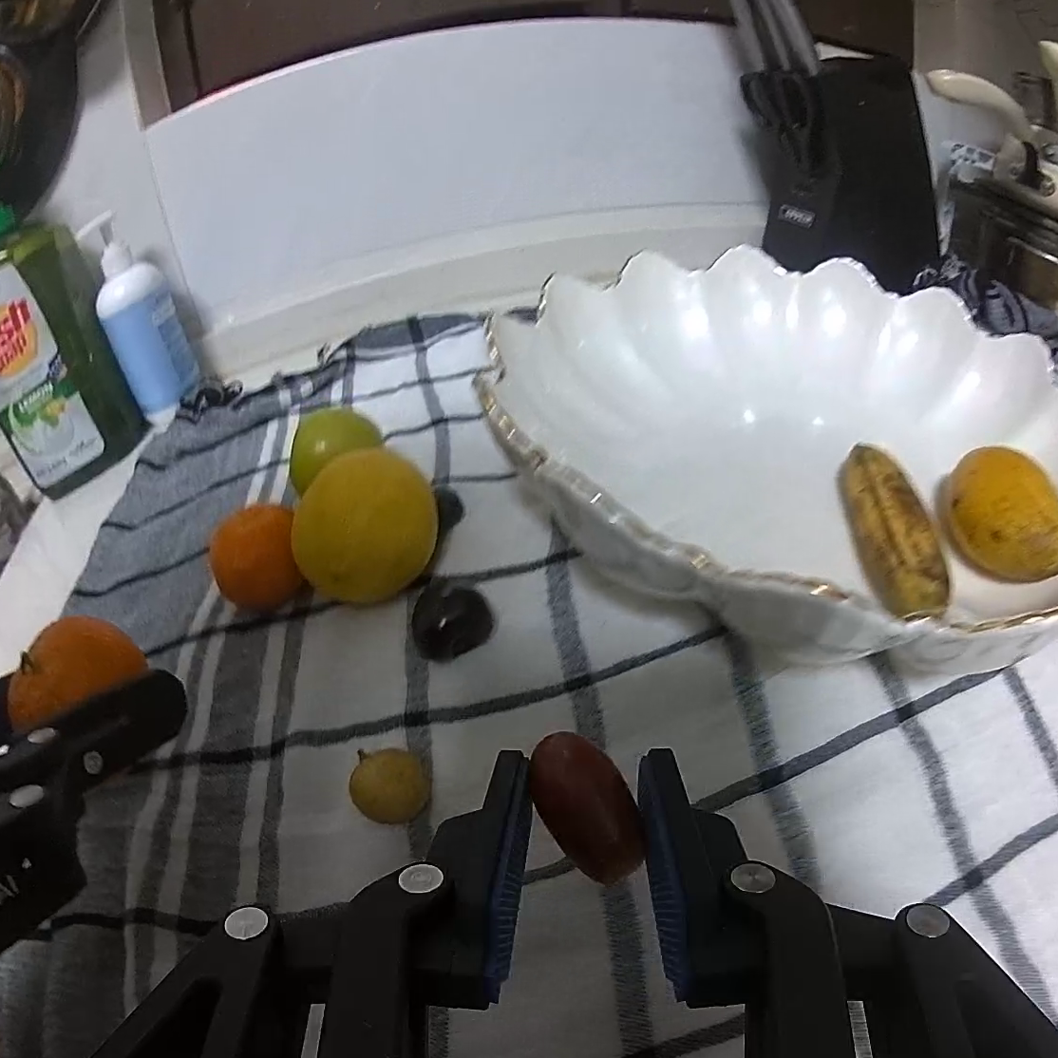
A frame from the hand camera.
(1) If the small dark red oval fruit at (587, 806) were moved to exactly where the yellow-orange fruit at (1012, 514) is, would it look bigger in the photo?
Solution: No
(2) After a vertical flip of this frame, where would the white scalloped bowl at (727, 407) appear: left or right?
Solution: Right
(3) If the small dark red oval fruit at (587, 806) were stacked directly on top of the yellow-orange fruit at (1012, 514), which way would the small dark red oval fruit at (587, 806) have to shift sideways in the image: right or left?
Solution: Right
(4) If a vertical crop line were drawn between the small dark red oval fruit at (587, 806) and the yellow-orange fruit at (1012, 514), which side, left or right, should you keep to retain the yellow-orange fruit at (1012, 514)?
Solution: Right
(5) Which side of the white scalloped bowl at (727, 407) do I nudge, left or right, so it ends up farther from the middle of the image?
Solution: Left
(6) Suppose both were swapped for identical balls at the same spots. Which ball would appear larger, the small dark red oval fruit at (587, 806) or the yellow-orange fruit at (1012, 514)?
Solution: The small dark red oval fruit
